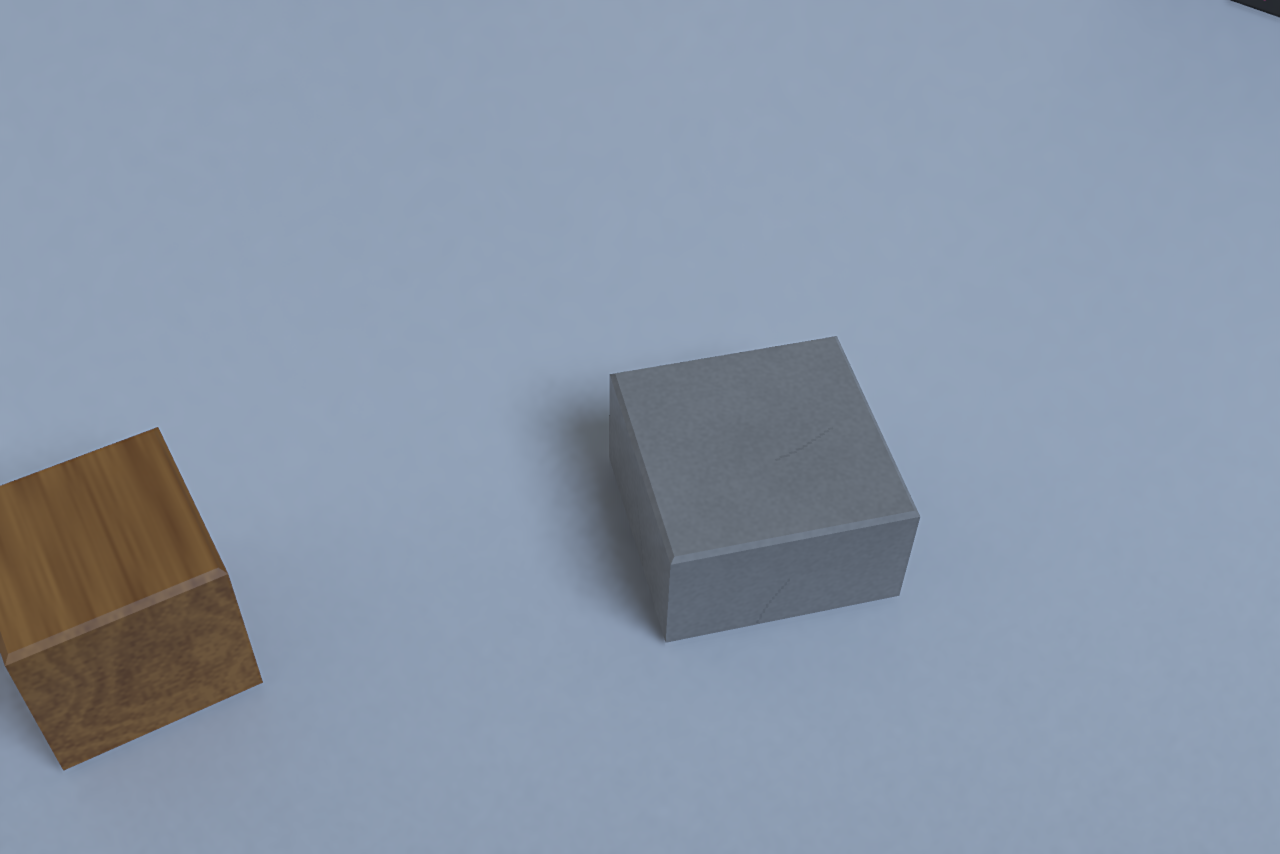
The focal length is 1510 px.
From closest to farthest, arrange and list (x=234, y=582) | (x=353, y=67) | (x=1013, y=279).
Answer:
1. (x=234, y=582)
2. (x=1013, y=279)
3. (x=353, y=67)

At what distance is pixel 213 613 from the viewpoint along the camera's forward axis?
0.18 meters

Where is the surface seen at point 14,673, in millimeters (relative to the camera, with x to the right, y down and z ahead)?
(-71, 28, 172)

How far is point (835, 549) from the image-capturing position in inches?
7.75

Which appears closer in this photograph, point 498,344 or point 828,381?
point 828,381

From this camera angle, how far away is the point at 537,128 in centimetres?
27.6

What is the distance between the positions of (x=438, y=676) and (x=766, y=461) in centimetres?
5.2

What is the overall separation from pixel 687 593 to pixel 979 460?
0.186ft

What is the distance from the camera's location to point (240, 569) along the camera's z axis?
8.30 inches

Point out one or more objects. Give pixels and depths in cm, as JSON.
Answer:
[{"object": "block", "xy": [758, 487], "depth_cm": 19.8}]

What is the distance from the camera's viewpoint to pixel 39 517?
0.18m

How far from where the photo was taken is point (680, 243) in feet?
0.84

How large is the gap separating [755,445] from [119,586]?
0.269 ft

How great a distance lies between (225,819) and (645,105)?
0.15m

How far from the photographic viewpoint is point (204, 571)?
0.586 feet

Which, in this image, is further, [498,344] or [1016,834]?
[498,344]

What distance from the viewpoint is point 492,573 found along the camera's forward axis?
21.1 cm

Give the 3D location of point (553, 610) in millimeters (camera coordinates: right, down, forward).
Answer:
(-12, 25, 208)
